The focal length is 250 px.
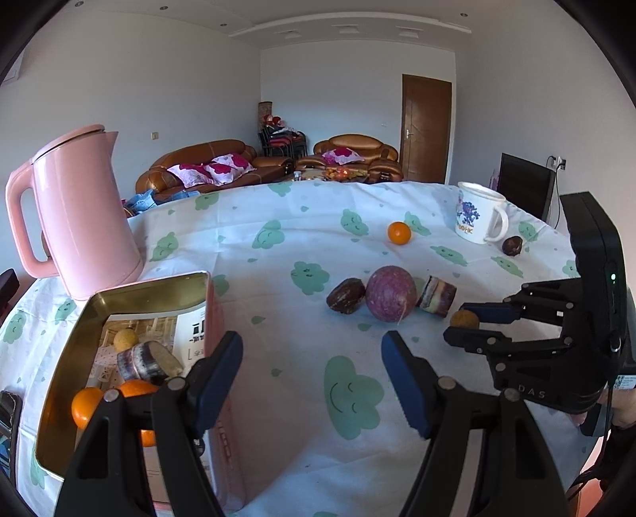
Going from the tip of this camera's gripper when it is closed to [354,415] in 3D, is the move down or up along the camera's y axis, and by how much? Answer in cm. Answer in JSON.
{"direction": "down", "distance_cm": 6.4}

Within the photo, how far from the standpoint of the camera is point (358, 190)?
16.98 inches

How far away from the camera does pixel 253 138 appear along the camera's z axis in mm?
3855

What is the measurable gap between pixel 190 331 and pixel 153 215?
0.909 ft

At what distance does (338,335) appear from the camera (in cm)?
21.0

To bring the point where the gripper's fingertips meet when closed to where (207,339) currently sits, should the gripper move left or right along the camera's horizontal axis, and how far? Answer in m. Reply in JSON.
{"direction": "left", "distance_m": 0.070}

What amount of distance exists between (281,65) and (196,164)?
2.881m

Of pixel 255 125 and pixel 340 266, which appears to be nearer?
pixel 340 266

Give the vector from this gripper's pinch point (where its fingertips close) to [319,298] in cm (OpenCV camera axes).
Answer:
(0.9, -0.7, 12.2)

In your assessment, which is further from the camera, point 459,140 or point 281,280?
point 459,140

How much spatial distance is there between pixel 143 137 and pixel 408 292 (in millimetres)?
2986

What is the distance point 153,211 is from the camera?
1.200 feet

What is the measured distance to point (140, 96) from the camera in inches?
63.64

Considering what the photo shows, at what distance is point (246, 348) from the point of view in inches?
7.79

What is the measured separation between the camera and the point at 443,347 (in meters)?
0.190

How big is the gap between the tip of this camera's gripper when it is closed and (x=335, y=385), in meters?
0.064

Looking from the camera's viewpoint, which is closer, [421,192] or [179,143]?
[421,192]

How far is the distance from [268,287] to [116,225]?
0.751ft

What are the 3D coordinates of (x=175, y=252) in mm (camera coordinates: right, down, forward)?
(-212, -31, 337)

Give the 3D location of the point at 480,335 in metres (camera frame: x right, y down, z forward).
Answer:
(0.125, 0.046, 0.144)

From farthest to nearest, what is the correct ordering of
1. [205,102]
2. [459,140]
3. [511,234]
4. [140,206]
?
1. [459,140]
2. [205,102]
3. [140,206]
4. [511,234]

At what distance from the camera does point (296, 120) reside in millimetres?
3853

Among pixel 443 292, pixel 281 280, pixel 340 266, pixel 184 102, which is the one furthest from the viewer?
pixel 184 102

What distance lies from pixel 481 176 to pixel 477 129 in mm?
711

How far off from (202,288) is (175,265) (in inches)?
4.70

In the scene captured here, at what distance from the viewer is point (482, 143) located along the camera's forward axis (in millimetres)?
2295

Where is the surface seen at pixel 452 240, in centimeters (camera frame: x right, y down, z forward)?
(24.9, -5.5, 37.4)
